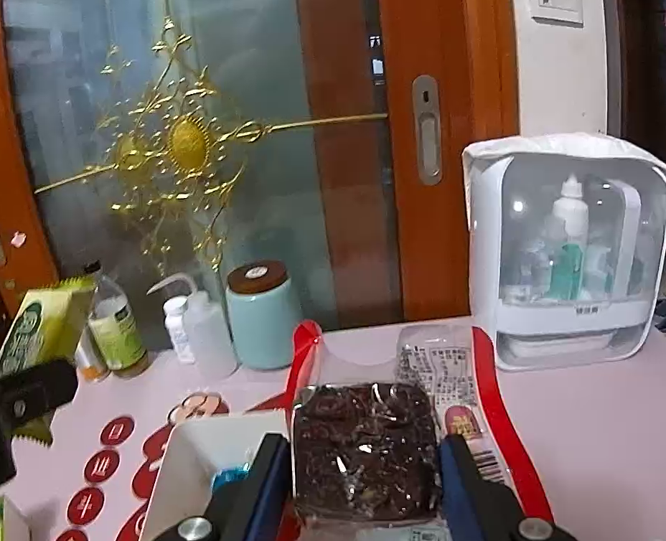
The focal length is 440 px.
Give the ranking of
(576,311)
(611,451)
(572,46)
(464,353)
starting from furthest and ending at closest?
1. (572,46)
2. (576,311)
3. (611,451)
4. (464,353)

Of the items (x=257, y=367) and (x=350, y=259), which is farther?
(x=350, y=259)

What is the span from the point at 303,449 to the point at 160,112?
627mm

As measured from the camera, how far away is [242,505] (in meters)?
0.078

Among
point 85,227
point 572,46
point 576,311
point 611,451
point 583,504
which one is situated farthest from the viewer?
point 85,227

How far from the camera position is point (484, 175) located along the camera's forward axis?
1.576ft

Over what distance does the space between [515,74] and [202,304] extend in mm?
552

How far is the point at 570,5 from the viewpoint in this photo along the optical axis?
0.493 meters

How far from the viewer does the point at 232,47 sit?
568 mm

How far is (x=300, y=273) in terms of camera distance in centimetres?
72.1

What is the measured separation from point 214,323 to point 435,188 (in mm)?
377

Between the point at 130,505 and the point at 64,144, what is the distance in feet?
1.836

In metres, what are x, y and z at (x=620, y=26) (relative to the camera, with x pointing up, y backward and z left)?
(1.808, -2.233, -1.926)

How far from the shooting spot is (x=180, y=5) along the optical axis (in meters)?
0.534

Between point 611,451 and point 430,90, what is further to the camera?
point 430,90

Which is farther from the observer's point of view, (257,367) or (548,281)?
(257,367)

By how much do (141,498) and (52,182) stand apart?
530 millimetres

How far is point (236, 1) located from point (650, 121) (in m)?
3.018

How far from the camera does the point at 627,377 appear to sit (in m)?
0.488

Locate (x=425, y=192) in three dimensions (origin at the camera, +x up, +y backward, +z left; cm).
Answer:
(11.8, -63.9, -13.7)

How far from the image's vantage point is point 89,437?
1.728 ft

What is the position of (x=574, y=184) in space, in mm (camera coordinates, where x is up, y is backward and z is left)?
(116, -481, -296)

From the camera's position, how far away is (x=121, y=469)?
1.536 feet
